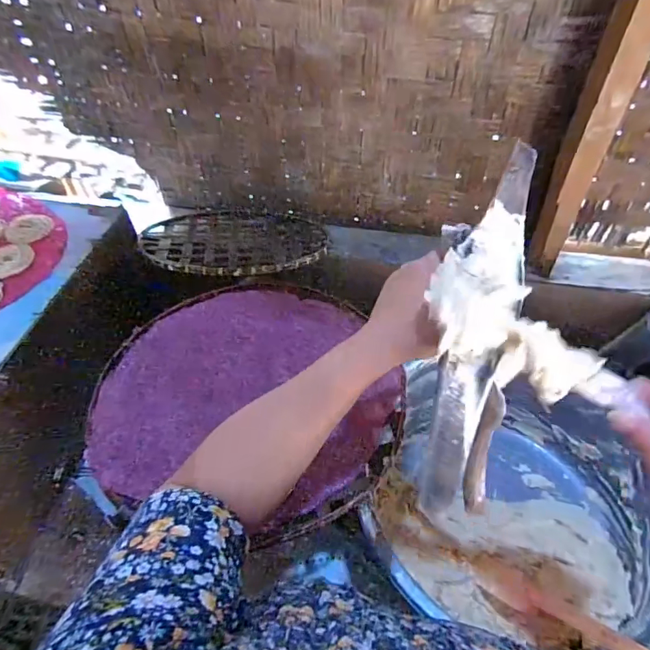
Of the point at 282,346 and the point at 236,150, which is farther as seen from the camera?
the point at 236,150

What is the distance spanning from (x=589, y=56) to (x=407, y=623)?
753mm

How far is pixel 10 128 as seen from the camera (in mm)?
1256

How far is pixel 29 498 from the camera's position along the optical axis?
2.119 ft

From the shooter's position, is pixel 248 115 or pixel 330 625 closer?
pixel 330 625

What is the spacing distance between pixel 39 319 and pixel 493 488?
2.320 ft

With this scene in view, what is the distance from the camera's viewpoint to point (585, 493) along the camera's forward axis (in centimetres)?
68.2

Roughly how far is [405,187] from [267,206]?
0.973 feet

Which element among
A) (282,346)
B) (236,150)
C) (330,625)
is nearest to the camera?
(330,625)

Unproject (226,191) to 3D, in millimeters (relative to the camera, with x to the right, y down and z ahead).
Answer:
(-211, -285, 1013)

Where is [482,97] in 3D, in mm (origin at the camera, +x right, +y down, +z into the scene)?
(252, -361, 747)

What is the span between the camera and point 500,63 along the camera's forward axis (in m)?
0.714

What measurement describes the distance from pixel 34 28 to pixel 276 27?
449mm

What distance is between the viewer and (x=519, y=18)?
656 mm

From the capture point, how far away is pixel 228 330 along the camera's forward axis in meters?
0.654

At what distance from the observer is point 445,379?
289mm

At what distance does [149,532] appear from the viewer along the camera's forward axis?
292mm

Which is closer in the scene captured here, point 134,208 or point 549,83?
point 549,83

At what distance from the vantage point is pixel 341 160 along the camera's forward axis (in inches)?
35.32

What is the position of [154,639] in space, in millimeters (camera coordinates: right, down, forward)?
(-81, 149, 213)

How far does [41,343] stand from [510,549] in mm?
679

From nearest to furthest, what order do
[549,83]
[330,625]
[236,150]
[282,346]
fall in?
[330,625], [282,346], [549,83], [236,150]

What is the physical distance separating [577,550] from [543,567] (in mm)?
59
